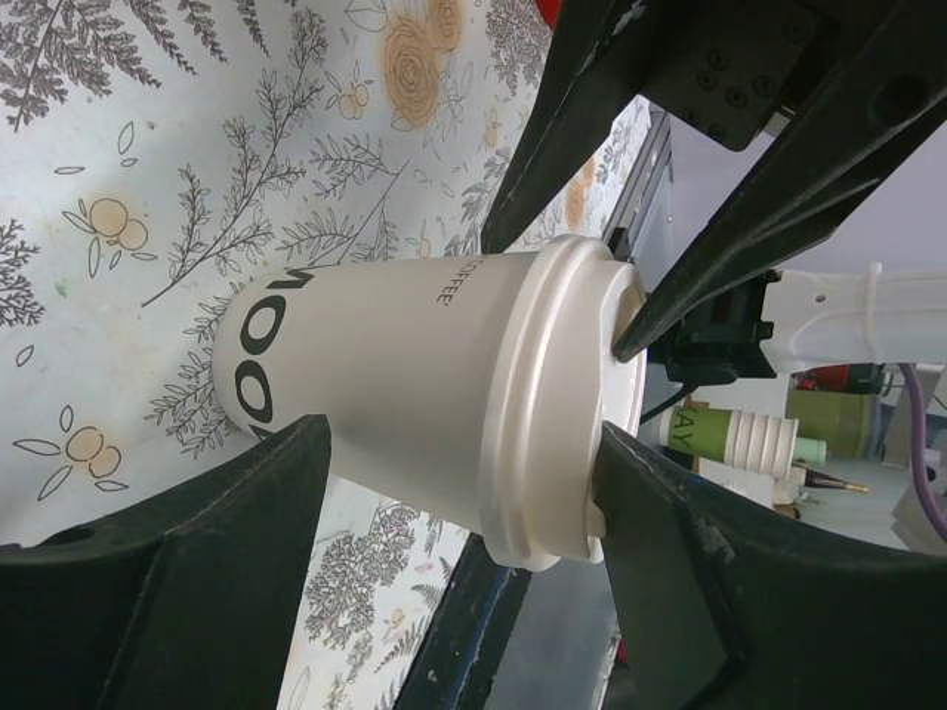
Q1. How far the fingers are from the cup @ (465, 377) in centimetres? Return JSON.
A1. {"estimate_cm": 2.7}

